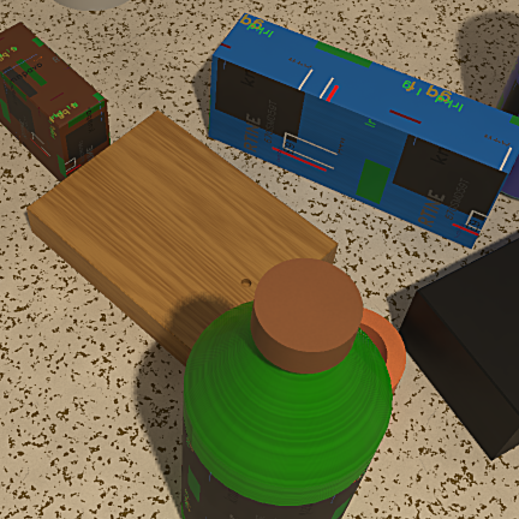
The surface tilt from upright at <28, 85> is 89°.
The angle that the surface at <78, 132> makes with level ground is 90°.
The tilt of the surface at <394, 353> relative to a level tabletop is 0°.
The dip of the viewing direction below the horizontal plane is 56°.
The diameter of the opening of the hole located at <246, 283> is 0.5 cm.
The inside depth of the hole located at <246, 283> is 0.4 cm.
